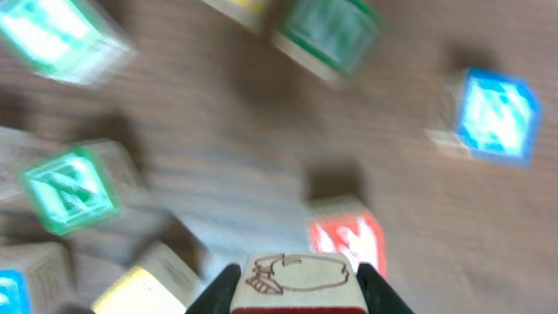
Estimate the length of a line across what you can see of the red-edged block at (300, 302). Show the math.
Actual size ~ 2.8 cm
Opposite edges: (232, 302), (364, 302)
Size in pixels = 364 - 232 = 132 px
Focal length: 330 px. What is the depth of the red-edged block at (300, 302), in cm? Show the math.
Depth = focal length * actual size / size in pixels = 330 * 2.8 / 132 = 7.0 cm
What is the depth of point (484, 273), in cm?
19.1
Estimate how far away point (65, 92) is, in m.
0.16
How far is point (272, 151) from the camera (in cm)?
17.2
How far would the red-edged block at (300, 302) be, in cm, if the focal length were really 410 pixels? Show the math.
Depth = focal length * actual size / size in pixels = 410 * 2.8 / 132 = 8.7 cm
